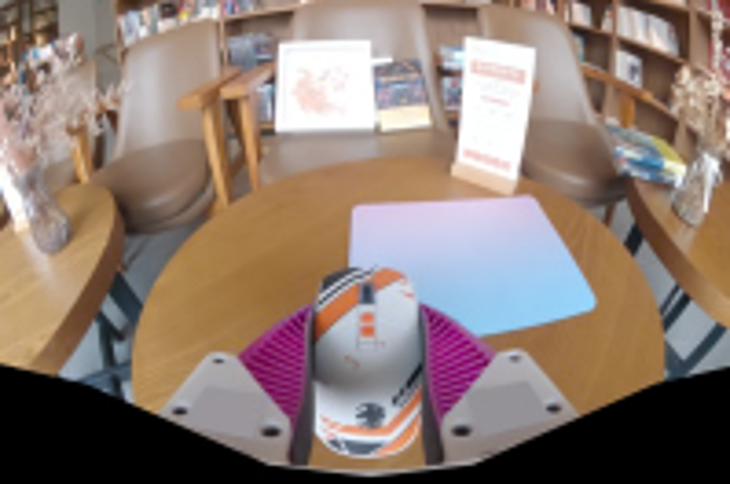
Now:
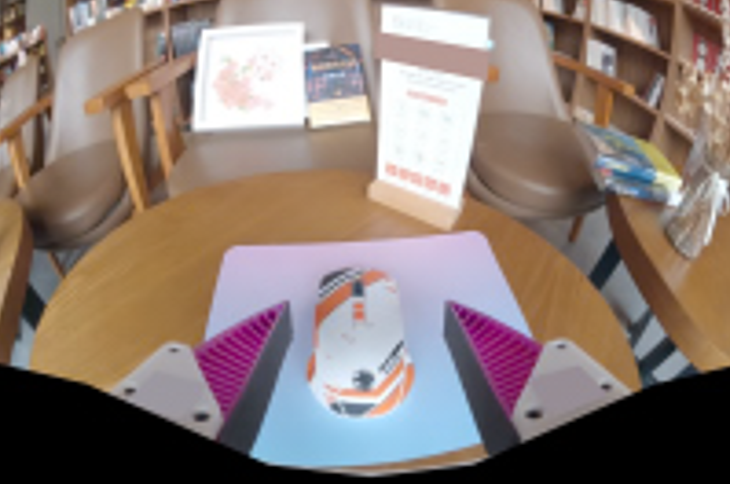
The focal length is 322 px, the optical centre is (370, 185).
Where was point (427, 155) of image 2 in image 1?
[494, 141]
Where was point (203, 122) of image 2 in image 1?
[284, 124]
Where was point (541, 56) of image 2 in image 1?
[572, 69]
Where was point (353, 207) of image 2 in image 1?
[441, 180]
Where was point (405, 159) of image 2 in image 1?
[478, 145]
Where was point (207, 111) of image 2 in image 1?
[287, 115]
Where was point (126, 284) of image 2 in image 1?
[265, 234]
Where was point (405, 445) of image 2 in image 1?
[501, 318]
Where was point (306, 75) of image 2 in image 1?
[375, 85]
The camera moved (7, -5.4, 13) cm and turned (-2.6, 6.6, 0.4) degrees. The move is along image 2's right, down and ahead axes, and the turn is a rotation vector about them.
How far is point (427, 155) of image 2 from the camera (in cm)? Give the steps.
Match in image 1: (494, 141)
Lens distortion: too large to triangulate
Depth ≈ 32.1 cm
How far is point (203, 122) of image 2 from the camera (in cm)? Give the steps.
Match in image 1: (284, 124)
Lens distortion: too large to triangulate
Depth ≈ 71.1 cm
